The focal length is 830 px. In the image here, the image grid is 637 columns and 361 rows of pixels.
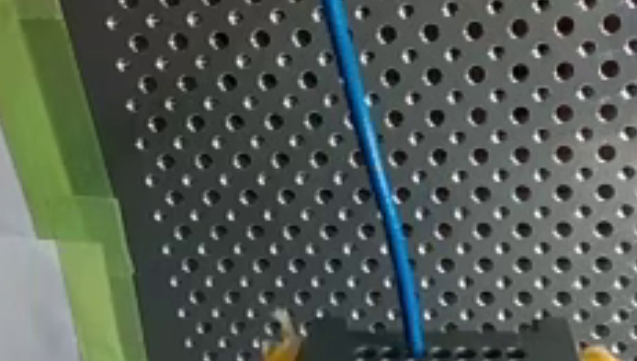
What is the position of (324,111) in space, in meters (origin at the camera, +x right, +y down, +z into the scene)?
(0.003, -0.033, 0.409)

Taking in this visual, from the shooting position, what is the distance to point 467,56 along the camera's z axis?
381 millimetres

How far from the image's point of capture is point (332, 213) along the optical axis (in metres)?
0.43

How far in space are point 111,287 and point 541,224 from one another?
242mm

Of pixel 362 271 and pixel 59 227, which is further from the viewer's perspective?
pixel 59 227

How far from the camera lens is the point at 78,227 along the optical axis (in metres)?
0.47

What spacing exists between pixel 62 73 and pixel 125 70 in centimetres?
3.3

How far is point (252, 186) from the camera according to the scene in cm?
43.5

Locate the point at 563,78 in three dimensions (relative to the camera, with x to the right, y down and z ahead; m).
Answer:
(0.112, -0.047, 0.376)

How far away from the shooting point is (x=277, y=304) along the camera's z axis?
459mm

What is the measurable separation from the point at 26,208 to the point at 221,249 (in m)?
0.11

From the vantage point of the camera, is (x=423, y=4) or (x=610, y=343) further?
(x=610, y=343)

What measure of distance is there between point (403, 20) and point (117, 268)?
214 millimetres

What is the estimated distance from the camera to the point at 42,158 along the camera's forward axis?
0.46 meters

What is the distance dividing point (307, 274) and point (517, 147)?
0.13 metres

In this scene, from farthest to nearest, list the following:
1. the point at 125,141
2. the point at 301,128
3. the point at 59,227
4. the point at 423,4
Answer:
1. the point at 59,227
2. the point at 125,141
3. the point at 301,128
4. the point at 423,4

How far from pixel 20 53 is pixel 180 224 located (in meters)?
0.11

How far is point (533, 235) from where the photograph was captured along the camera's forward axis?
407mm

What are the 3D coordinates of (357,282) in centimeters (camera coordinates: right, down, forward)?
(2.0, 5.5, 44.6)

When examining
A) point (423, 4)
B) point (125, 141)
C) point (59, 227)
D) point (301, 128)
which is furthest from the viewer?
point (59, 227)

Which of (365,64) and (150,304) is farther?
(150,304)

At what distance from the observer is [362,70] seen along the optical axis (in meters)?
0.40

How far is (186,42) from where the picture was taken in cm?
41.7
